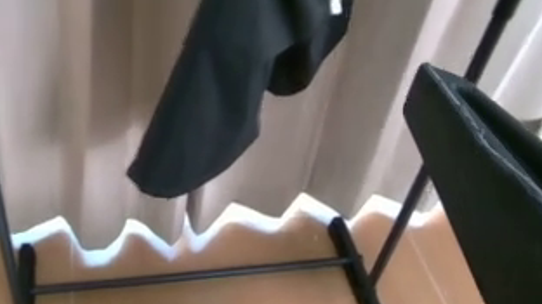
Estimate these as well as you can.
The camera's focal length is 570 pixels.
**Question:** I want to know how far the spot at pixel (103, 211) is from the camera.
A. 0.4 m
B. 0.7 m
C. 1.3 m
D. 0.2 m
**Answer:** C

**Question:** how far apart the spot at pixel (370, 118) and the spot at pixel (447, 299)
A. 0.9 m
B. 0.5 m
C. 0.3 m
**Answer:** B

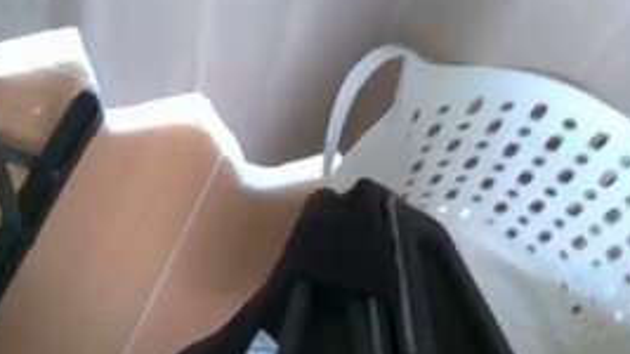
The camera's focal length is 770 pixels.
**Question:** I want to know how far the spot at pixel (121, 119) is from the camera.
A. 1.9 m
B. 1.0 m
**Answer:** B

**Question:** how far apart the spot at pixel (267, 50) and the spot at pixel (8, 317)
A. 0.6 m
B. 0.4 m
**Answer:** B

